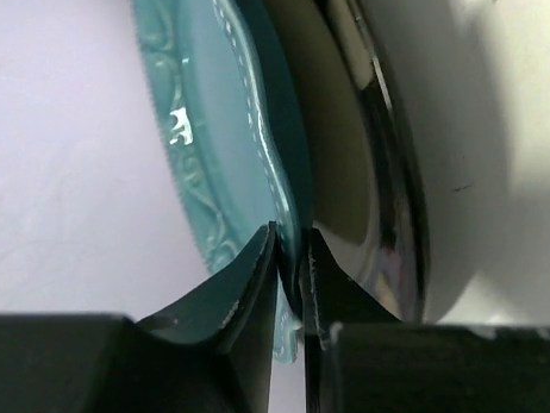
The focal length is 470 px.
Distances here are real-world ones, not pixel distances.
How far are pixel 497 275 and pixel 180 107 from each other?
0.181 meters

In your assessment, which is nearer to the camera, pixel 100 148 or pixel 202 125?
pixel 202 125

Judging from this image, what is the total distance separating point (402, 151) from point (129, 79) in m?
0.360

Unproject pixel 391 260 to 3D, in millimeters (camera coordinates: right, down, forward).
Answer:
(33, 15, 129)

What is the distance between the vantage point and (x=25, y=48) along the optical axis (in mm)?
422

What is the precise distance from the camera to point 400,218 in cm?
11.7

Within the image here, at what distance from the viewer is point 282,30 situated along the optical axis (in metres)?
0.145

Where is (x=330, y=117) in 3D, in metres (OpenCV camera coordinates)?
(0.017, -0.027, 0.141)

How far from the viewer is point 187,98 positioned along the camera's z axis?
0.243 meters

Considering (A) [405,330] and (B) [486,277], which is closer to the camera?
(A) [405,330]

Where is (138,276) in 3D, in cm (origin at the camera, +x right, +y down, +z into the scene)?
(-9.4, 4.9, 33.6)

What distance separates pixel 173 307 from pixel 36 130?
1.155 ft

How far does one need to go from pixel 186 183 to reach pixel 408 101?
157 millimetres

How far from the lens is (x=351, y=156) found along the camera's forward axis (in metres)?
0.138

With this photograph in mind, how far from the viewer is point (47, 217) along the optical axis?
13.82 inches

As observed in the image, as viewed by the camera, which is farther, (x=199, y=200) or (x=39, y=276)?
(x=39, y=276)

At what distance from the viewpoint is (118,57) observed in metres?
0.426

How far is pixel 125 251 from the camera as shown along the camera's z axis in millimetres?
344

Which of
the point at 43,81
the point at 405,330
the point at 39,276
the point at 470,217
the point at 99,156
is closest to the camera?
the point at 405,330

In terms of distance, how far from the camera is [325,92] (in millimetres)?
137

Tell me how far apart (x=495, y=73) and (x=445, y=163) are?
0.105 feet

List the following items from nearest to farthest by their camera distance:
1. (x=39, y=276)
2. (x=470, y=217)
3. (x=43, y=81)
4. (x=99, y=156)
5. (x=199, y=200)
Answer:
(x=470, y=217) < (x=199, y=200) < (x=39, y=276) < (x=99, y=156) < (x=43, y=81)

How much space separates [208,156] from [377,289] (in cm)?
13.4
